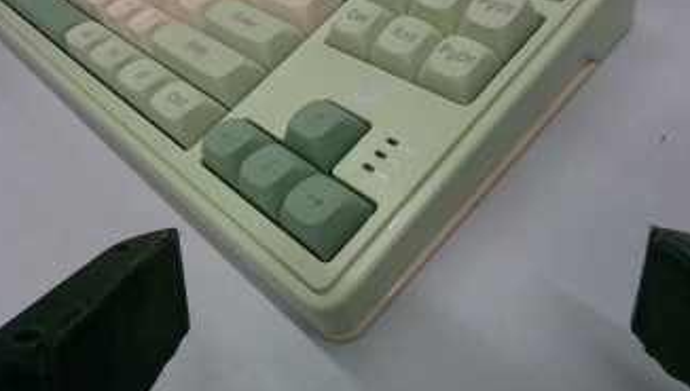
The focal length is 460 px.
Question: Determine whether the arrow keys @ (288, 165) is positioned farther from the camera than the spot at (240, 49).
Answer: no

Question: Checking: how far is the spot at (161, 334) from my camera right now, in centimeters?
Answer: 8.2 centimeters

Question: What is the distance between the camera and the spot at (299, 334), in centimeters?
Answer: 12.5 centimeters

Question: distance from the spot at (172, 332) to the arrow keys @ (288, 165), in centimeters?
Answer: 5.2 centimeters

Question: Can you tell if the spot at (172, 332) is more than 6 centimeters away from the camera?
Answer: yes

